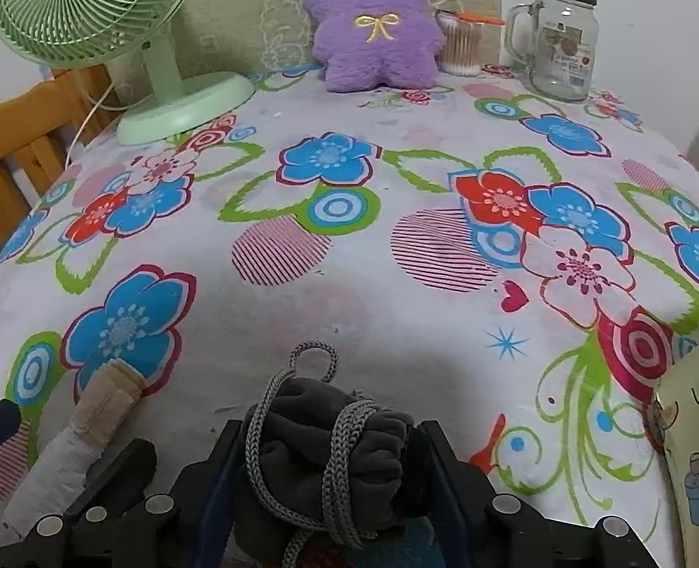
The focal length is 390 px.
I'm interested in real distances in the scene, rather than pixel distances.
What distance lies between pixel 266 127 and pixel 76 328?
0.759 feet

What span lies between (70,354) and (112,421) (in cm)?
7.3

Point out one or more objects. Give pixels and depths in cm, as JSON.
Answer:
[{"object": "roll", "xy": [86, 430], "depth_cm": 11.9}]

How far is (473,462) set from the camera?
12.0cm

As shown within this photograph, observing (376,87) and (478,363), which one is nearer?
(478,363)

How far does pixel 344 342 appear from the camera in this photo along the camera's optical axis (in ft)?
0.523

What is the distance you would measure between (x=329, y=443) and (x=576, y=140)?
333 mm

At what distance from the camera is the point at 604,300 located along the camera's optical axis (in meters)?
0.164

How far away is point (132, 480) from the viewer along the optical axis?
0.106 m

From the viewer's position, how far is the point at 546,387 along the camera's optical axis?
0.448ft

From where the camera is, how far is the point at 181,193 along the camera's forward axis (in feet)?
0.849

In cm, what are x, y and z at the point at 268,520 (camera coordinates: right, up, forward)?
(-2.2, -6.5, 9.0)

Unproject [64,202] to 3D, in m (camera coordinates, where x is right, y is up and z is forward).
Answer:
(-0.271, 0.088, 0.291)

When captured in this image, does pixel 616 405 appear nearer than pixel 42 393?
Yes

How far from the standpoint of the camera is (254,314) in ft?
0.569

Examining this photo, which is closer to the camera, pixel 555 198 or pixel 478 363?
pixel 478 363

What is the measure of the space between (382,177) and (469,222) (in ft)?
0.218

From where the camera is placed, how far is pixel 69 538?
52 millimetres
